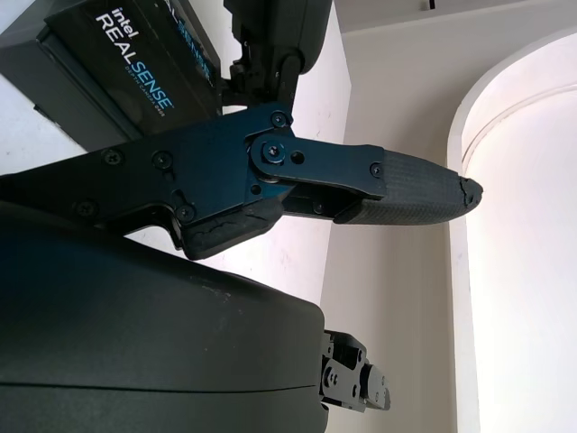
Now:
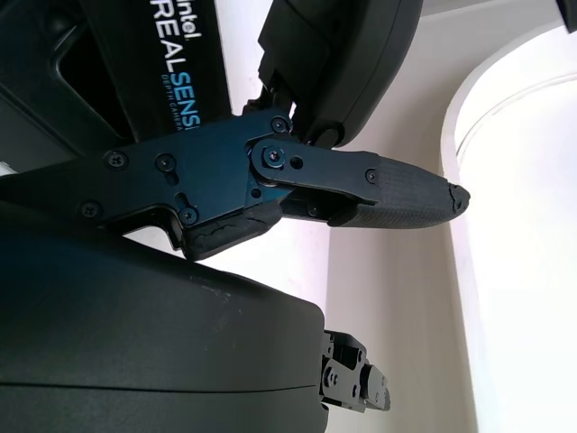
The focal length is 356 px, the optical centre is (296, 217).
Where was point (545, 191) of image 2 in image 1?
[546, 196]
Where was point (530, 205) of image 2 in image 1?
[530, 208]
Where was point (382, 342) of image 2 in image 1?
[377, 329]
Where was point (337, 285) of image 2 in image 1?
[338, 273]
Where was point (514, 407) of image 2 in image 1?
[496, 397]
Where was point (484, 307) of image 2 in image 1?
[476, 302]
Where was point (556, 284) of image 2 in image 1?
[548, 285]
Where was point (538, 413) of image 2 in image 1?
[518, 404]
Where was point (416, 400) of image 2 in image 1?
[405, 385]
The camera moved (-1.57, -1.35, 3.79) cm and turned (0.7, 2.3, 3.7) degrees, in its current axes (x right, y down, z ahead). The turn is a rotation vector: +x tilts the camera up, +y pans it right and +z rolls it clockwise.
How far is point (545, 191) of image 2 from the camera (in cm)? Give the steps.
In image 1: (546, 196)
Lens distortion: small
With the camera's turn undone = (546, 196) rotated by (-0.7, -2.3, -3.7) degrees = (523, 186)
Parallax in x = 523 - 545 = -22 px
Pixels from centre = 523 - 296 = 227 px
Depth = (focal length * move right - pixels from centre * move ahead) / parallax = (356 * (-1.57) - 227 * 3.79) / (-22) = (-558.92 - 860.33) / (-22) = -1419.25 / (-22) = 64.5 cm
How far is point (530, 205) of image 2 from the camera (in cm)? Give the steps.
In image 1: (530, 208)
Lens distortion: small
With the camera's turn undone = (530, 208) rotated by (-0.7, -2.3, -3.7) degrees = (509, 198)
Parallax in x = 509 - 530 = -21 px
Pixels from centre = 509 - 296 = 213 px
Depth = (focal length * move right - pixels from centre * move ahead) / parallax = (356 * (-1.57) - 213 * 3.79) / (-21) = (-558.92 - 807.27) / (-21) = -1366.19 / (-21) = 65.1 cm
